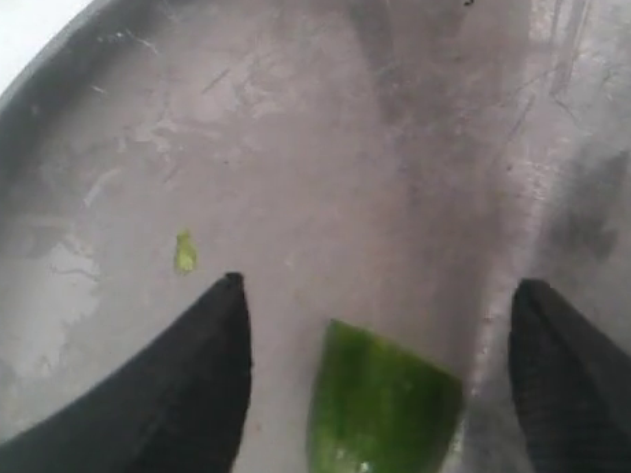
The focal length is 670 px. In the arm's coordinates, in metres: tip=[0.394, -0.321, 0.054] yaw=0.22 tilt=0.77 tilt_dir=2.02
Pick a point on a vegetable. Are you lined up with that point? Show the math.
Vegetable: pixel (383, 420)
Going straight down, the gripper lands at: (400, 339)
Gap right in the picture ≈ -0.003 m
Gap up in the picture ≈ -0.015 m
Picture right, in the arm's axes = (cos(yaw), sin(yaw)) = (cos(0.22), sin(0.22)) = (0.976, 0.218)
Picture up, in the arm's axes = (-sin(yaw), cos(yaw)) = (-0.218, 0.976)
Move = gap right × picture right + gap up × picture up = -0.003 × (0.976, 0.218) + (-0.015) × (-0.218, 0.976) = (0.000, -0.015) m
Target = tip + move = (0.394, -0.321) + (0.000, -0.015) = (0.394, -0.336) m
Length of the move = √(0.000² + (-0.015)²) = 0.015 m
Lined up (within 0.02 m)? 0.015 < 0.02, so yes
